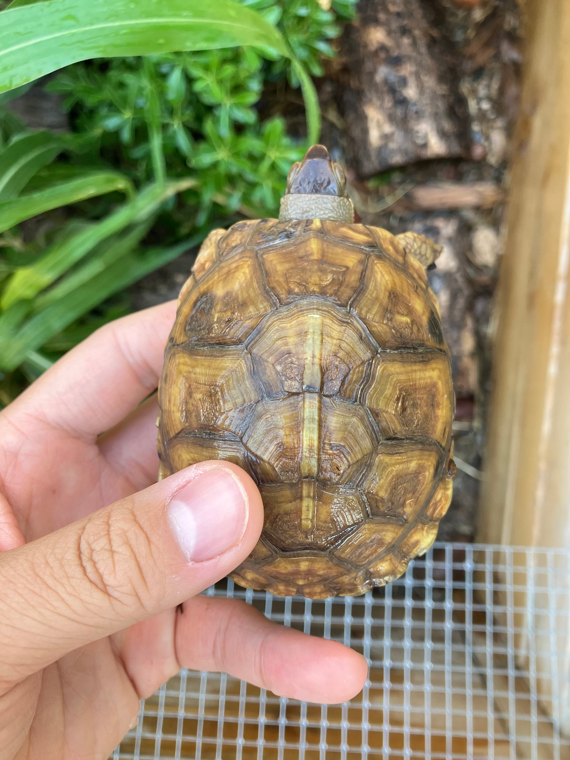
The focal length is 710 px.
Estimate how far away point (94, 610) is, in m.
0.172
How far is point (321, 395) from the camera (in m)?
0.182
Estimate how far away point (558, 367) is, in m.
0.263
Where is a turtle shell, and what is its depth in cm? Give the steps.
Pixel: (316, 398)
Opposite edges: (270, 219), (365, 590)
Apparent size = √((365 − 270)² + (590 − 219)²) = 383 px
Actual size ≈ 10.3 cm
Distance = focal length × actual size / apparent size = 710 × 10.3 / 383 = 19.1 cm
